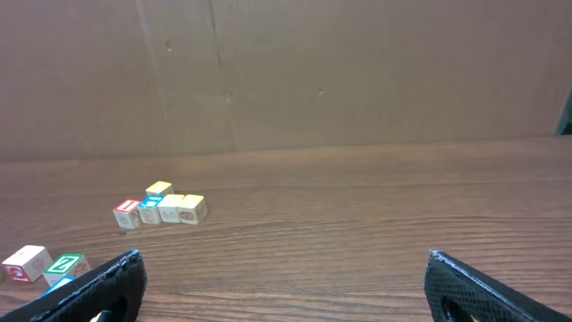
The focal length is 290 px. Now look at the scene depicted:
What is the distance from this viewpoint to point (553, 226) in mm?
352

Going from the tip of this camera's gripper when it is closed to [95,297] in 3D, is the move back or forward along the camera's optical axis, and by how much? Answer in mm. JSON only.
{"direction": "back", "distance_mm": 24}

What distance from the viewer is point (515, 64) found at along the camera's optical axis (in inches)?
20.56

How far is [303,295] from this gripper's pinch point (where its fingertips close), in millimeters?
230

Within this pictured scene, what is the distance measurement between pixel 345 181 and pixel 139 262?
1.415 feet

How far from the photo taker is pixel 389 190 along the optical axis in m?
0.46

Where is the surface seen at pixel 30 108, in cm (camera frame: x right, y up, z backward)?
(-58.2, 11.8, -66.1)

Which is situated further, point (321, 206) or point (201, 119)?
point (201, 119)

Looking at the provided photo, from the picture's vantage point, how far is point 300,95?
1.918 ft

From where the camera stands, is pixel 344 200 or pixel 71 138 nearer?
pixel 344 200

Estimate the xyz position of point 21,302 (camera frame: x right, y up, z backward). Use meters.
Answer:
(-0.292, -0.159, -0.321)

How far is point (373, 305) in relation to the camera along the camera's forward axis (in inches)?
11.07

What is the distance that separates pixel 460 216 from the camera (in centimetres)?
38.7

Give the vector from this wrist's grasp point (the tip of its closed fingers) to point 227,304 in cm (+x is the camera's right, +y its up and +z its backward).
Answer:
(-5.7, -11.4, -20.2)

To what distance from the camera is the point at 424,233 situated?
1.192ft

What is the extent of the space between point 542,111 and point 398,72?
291 millimetres

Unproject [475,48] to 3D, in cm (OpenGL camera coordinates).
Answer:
(34.6, 20.0, -51.7)

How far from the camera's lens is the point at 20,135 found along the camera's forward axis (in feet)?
2.29

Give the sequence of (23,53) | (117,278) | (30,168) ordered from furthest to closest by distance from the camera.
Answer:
(30,168)
(23,53)
(117,278)

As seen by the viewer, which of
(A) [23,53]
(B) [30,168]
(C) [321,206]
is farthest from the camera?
(B) [30,168]

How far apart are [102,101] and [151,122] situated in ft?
0.38

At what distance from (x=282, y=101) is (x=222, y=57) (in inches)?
5.71

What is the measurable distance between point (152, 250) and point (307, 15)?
459 millimetres

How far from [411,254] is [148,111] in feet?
1.89

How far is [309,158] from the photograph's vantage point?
1.917 feet

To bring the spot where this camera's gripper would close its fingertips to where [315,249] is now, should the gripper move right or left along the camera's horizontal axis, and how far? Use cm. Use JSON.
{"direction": "right", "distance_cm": 3.9}

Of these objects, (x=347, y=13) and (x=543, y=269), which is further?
(x=347, y=13)
